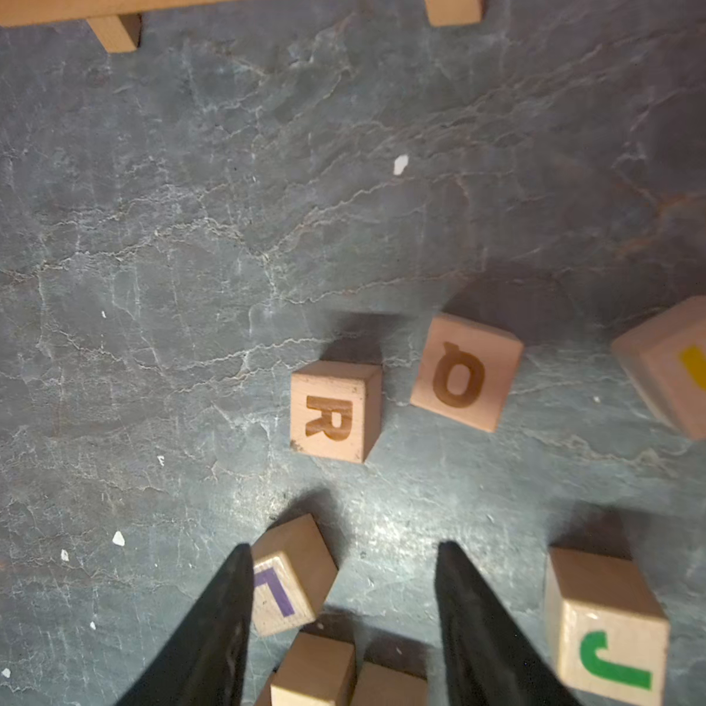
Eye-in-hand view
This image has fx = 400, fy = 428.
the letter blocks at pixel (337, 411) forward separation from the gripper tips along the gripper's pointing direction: 0.059 m.
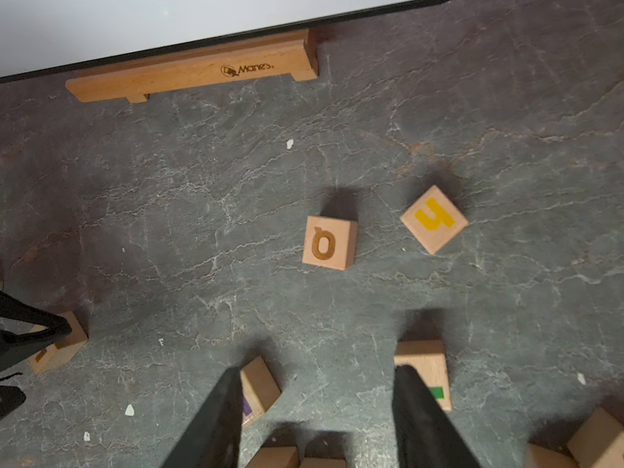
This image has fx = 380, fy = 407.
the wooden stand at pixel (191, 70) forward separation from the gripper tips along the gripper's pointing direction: 0.198 m.
